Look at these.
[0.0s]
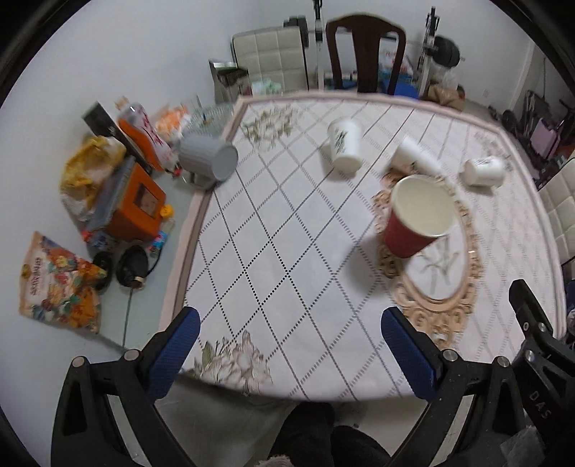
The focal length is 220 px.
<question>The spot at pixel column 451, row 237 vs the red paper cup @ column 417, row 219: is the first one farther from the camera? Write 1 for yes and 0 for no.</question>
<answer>1</answer>
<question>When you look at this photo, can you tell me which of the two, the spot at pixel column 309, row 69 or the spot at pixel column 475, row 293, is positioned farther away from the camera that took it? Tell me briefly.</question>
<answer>The spot at pixel column 309, row 69, I'd say.</answer>
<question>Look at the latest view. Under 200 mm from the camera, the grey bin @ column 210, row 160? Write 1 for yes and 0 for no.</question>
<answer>0</answer>
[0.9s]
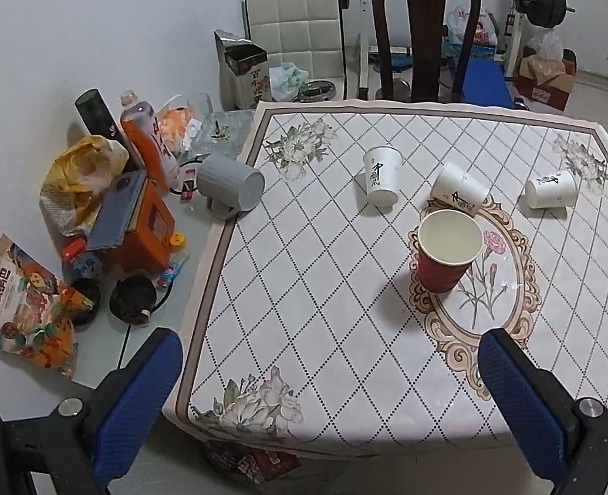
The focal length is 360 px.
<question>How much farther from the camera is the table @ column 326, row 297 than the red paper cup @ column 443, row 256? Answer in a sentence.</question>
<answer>The table @ column 326, row 297 is farther by 104 mm.</answer>
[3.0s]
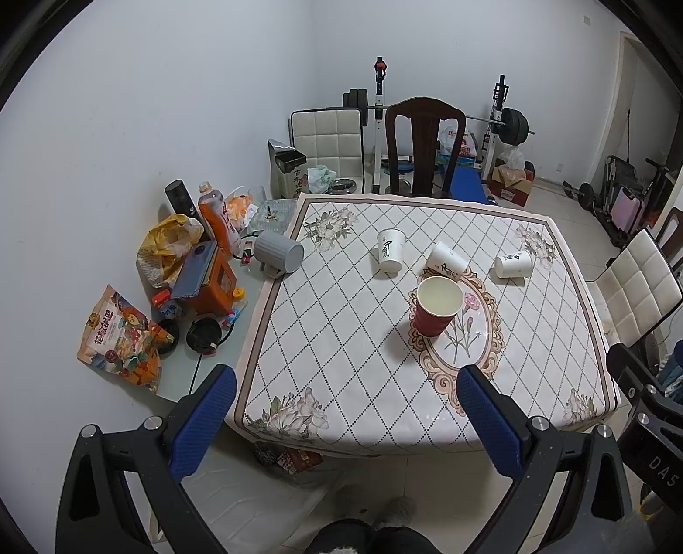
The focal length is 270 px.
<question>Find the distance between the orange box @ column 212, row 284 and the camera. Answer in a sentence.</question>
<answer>It's 507 mm away.</answer>
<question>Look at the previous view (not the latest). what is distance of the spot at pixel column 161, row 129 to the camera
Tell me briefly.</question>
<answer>736 mm from the camera.</answer>
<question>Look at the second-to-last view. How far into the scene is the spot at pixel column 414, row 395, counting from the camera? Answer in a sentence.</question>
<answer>The spot at pixel column 414, row 395 sits about 425 mm away.</answer>
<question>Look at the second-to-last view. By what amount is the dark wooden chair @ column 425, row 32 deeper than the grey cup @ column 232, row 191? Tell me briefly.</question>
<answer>by 522 mm</answer>
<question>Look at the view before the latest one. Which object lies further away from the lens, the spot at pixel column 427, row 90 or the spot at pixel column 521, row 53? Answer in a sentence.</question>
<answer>The spot at pixel column 521, row 53 is the more distant one.</answer>
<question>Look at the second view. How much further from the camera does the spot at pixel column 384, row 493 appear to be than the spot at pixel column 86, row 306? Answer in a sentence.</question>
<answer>I'd say 350 mm.</answer>
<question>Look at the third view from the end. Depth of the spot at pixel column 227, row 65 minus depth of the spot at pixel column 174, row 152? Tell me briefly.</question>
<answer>by 300 mm</answer>
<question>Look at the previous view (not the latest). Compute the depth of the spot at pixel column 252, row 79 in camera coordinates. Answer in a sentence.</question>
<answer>The spot at pixel column 252, row 79 sits about 1131 mm away.</answer>
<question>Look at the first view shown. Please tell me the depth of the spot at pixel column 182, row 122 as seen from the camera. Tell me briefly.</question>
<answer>About 502 mm.</answer>
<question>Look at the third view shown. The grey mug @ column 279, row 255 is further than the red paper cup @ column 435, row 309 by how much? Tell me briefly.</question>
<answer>Around 157 mm, I think.</answer>
